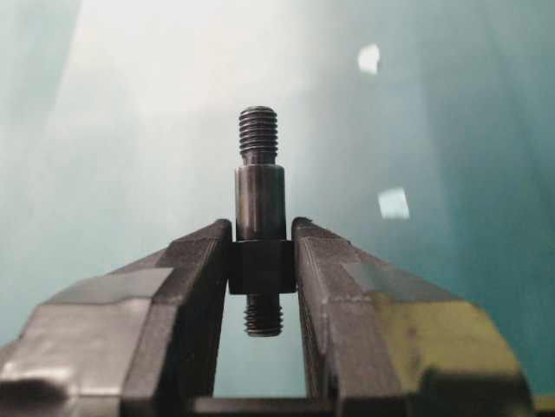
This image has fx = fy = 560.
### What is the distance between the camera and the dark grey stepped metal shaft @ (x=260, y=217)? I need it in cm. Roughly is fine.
It's about 16 cm away.

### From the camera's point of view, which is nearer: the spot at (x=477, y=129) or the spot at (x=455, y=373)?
The spot at (x=455, y=373) is nearer the lens.

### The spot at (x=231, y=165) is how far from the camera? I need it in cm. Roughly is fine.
26 cm or so.

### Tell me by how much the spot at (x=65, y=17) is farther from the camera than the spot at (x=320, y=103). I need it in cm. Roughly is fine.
I'd say 7 cm.

